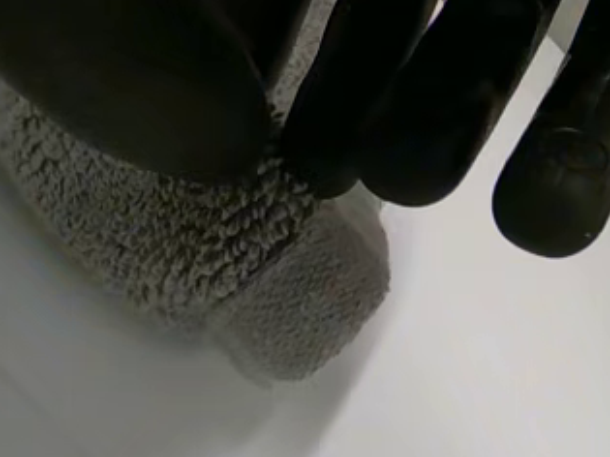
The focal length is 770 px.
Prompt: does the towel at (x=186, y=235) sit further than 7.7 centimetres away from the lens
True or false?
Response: true

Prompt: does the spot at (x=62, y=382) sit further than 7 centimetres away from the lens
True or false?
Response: true

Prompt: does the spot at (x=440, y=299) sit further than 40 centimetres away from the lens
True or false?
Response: false

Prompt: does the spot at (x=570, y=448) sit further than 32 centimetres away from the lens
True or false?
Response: false

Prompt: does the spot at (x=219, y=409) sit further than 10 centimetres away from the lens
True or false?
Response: true

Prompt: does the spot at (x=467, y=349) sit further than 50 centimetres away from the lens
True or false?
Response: false

